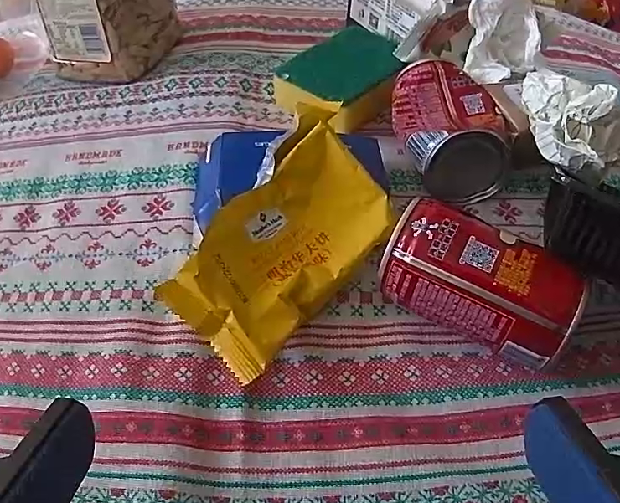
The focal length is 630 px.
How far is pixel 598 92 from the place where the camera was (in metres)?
0.22

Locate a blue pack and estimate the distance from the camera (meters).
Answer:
(246, 168), 0.266 meters

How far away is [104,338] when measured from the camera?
0.740ft

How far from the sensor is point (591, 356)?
0.738 ft

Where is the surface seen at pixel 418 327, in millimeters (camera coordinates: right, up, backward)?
(51, -36, -236)

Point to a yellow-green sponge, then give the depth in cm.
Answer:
(343, 72), 31.5 cm

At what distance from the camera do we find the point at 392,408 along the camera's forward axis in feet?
0.70

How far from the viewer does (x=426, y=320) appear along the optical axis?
0.788 ft

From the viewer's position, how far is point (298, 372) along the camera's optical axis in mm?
223

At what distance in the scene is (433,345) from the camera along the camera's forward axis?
0.23 m

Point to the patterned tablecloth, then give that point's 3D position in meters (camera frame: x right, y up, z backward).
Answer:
(12, 277), at (-0.162, -0.014, -0.248)

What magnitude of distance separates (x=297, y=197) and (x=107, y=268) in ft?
0.34

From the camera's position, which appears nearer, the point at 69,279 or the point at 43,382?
the point at 43,382

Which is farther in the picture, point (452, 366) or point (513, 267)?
point (452, 366)

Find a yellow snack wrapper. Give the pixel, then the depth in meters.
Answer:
(280, 243), 0.242 meters

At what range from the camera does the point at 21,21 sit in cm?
35.4

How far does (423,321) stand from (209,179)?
131 millimetres

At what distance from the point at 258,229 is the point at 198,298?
46 mm

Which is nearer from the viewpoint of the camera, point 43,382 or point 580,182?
point 580,182

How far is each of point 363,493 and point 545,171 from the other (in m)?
0.23

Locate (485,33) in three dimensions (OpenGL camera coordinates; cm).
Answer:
(10.9, 13.7, -29.0)
